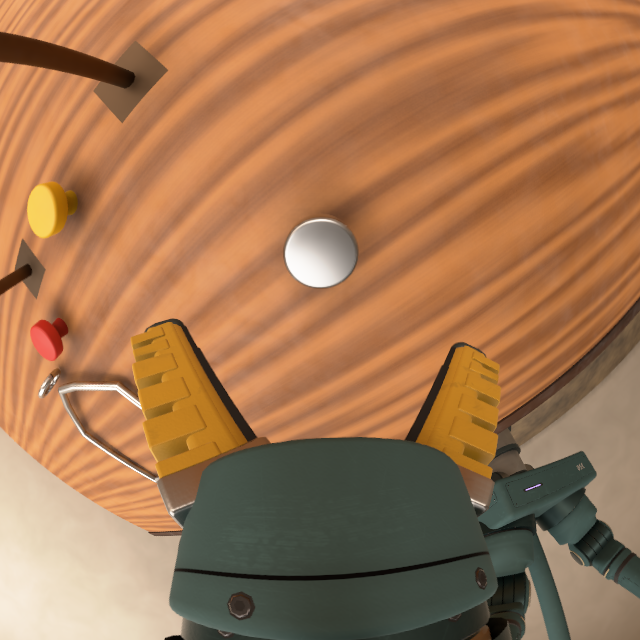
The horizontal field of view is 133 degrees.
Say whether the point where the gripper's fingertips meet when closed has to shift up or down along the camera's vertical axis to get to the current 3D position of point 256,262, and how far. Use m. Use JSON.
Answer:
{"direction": "up", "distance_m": 0.074}

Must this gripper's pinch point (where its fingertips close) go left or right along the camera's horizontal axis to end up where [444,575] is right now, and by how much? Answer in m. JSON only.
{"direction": "right", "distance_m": 0.017}

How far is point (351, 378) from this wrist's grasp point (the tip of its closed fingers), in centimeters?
23.3

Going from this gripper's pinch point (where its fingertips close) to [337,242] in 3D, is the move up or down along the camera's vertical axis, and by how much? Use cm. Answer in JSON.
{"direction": "up", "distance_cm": 7.7}

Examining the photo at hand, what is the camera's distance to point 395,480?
0.037 metres

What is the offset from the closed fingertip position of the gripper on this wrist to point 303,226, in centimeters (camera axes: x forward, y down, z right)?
(8.0, -8.7, -1.3)

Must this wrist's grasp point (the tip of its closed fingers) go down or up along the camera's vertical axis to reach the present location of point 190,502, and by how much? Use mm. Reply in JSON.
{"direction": "down", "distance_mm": 18}

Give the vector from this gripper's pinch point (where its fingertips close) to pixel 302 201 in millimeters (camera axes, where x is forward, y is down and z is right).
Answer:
(116, -125, -16)

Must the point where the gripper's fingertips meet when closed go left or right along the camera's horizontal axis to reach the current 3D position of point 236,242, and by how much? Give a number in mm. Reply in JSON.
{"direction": "left", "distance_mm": 80}

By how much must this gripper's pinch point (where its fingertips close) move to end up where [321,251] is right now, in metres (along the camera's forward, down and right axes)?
(0.090, -0.070, 0.001)

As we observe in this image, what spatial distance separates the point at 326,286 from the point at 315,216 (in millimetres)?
57

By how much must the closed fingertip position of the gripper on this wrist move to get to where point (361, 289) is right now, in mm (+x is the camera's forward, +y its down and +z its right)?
(162, -49, 42)

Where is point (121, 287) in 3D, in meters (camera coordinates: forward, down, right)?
(0.264, -0.038, -0.233)

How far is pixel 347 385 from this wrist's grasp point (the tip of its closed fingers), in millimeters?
241

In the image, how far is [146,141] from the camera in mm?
189

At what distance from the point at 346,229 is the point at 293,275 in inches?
2.18

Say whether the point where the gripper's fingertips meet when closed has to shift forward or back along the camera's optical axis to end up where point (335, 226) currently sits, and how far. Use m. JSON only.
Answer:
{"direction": "forward", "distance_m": 0.081}

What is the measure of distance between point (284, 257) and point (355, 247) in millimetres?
56

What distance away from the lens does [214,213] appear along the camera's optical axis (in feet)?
0.767

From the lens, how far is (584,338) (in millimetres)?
334
